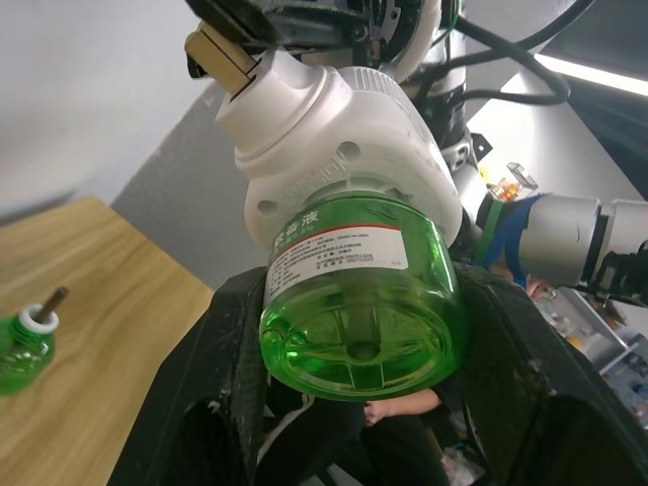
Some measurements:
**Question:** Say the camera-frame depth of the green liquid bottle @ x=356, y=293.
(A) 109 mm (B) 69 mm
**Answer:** B

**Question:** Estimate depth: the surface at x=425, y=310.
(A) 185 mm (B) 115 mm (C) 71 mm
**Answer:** C

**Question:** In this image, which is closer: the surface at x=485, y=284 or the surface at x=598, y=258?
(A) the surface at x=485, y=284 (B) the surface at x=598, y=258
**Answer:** A

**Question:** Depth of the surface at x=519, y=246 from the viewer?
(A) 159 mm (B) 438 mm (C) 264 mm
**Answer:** C

